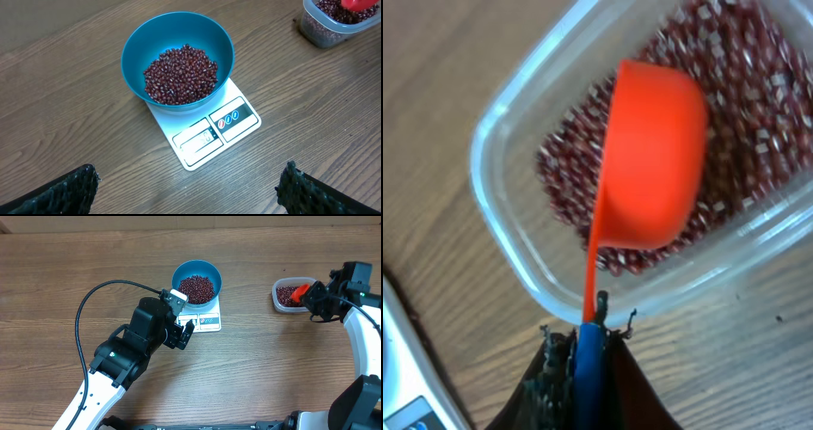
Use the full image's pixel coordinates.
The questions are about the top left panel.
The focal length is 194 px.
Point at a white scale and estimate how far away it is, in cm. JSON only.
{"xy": [207, 136], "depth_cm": 32.1}
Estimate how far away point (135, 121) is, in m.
0.358
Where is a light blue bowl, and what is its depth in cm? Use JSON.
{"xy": [177, 58], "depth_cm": 34.2}
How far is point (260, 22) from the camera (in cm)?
42.9
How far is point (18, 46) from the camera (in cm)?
44.9
